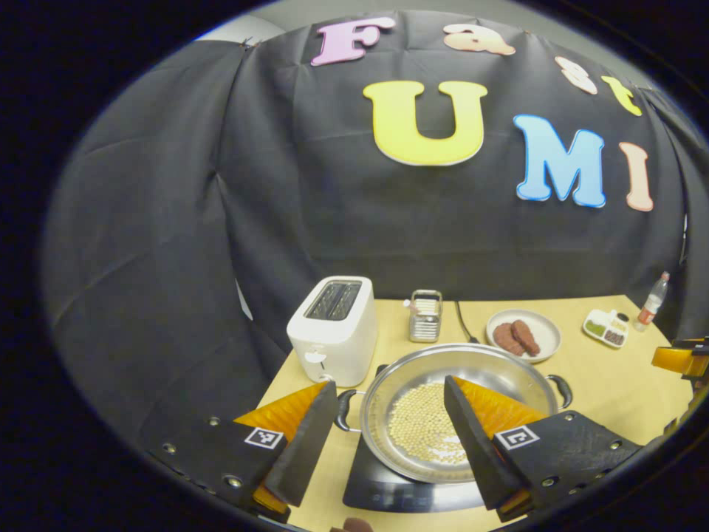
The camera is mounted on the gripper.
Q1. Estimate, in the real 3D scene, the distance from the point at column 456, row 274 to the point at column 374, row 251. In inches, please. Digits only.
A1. 10.7

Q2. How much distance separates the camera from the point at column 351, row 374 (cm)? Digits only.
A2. 41.5

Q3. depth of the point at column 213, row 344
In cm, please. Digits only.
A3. 60.6

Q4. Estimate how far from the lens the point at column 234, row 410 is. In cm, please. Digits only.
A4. 57.0

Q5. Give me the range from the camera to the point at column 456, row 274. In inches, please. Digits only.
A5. 26.8

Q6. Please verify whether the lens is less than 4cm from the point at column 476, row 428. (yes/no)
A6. no

